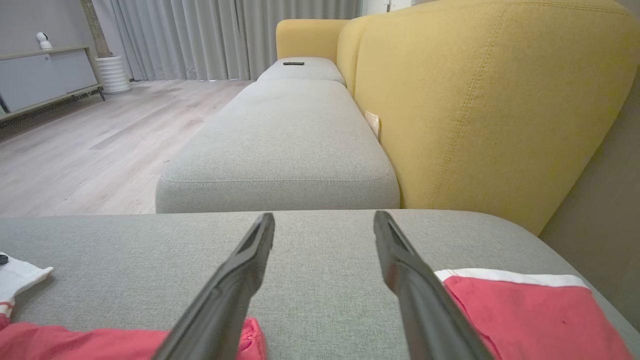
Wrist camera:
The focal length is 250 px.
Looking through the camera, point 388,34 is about seventy-eight centimetres away.
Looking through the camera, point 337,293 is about twenty-five centimetres away.
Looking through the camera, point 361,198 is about fifty-four centimetres away.
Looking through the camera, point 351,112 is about eighty-seven centimetres away.
